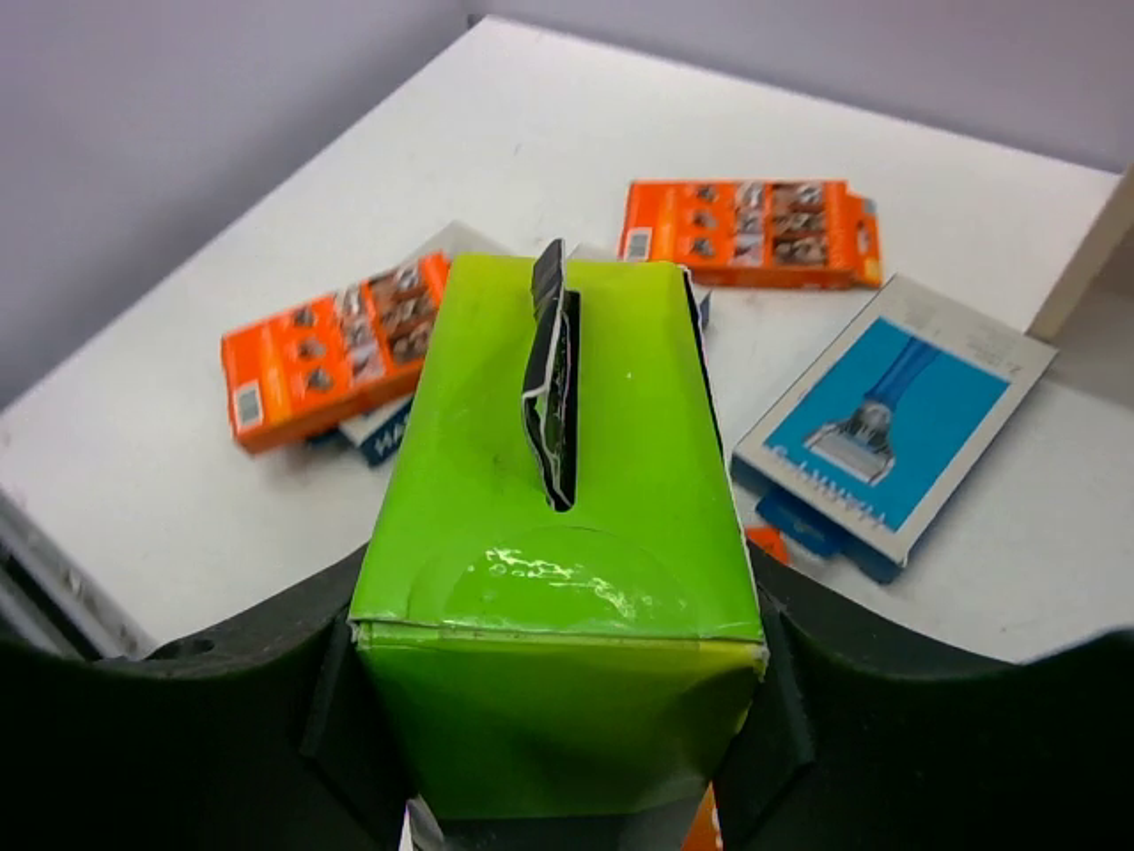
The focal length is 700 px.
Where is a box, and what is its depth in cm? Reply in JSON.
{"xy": [860, 452], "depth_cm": 41.4}
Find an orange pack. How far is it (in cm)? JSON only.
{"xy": [337, 355], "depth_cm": 47.7}
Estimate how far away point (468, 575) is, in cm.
8.6
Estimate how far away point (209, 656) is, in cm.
6.9
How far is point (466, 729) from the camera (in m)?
0.091
